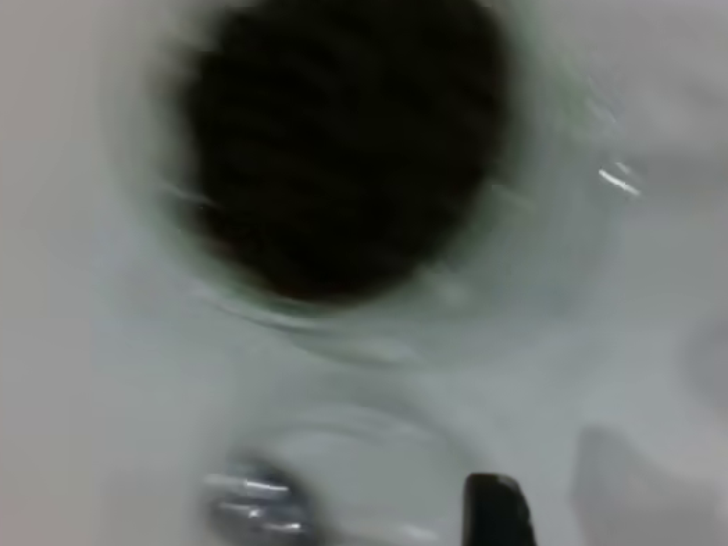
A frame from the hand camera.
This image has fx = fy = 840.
### Give the range difference of the surface at (648, 13) relative to the beans at (336, 129). A rough figure will do.
About 44 millimeters

### Give the range difference of the surface at (234, 410) relative to the surface at (335, 134). A rough figure will do.
About 71 millimeters

### Give the range difference of the surface at (138, 267) relative to the surface at (710, 170). A rough figure will do.
About 49 millimeters

### I'm wondering how far the spoon bowl at (263, 516) is from the surface at (648, 13). A rough figure will do.
About 177 millimeters

### What's the range from the camera to the surface at (548, 25)? A rough figure will do.
About 242 millimeters

### How far is the spoon bowl at (263, 516) from where the picture was taken? A rough figure will do.
About 247 millimeters

